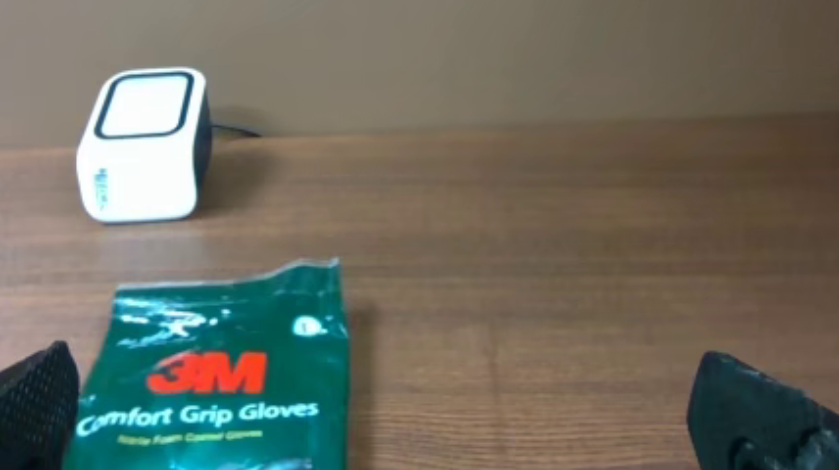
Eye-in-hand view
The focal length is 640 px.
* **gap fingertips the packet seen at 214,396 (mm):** 244
